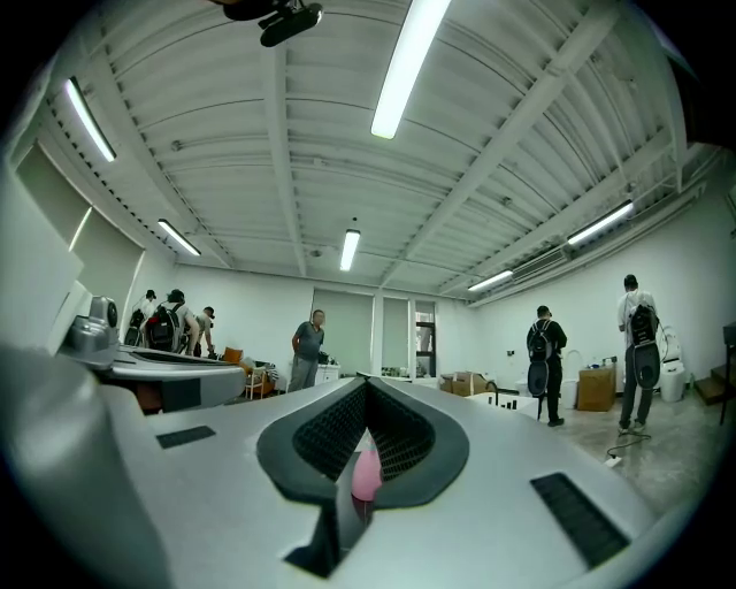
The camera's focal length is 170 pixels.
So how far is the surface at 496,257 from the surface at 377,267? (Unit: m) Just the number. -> 2.44
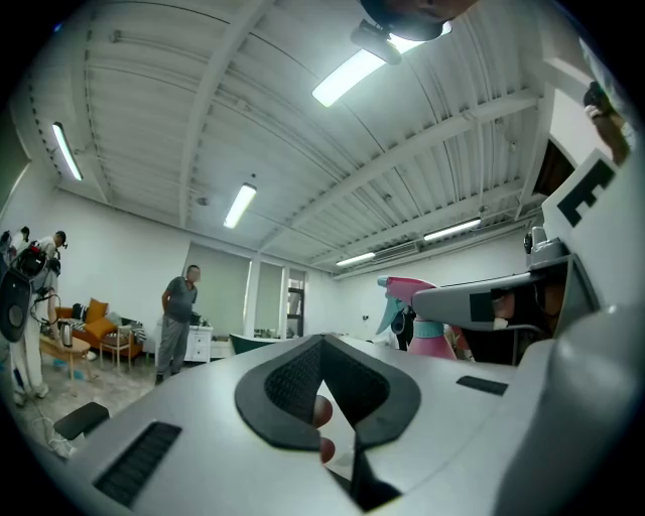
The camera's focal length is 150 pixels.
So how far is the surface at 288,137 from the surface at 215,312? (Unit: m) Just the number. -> 3.59
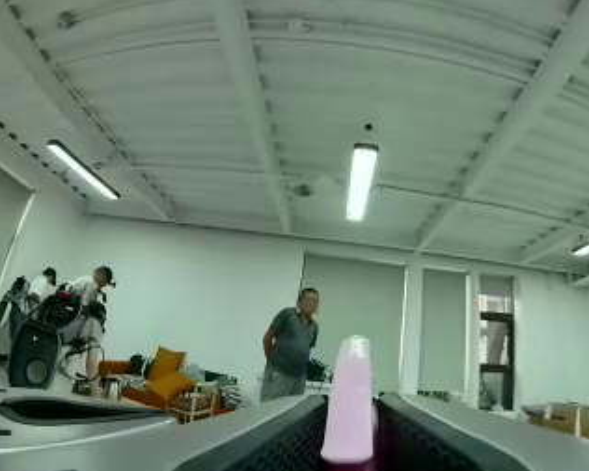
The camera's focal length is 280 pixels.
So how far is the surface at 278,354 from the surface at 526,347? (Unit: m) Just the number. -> 3.67
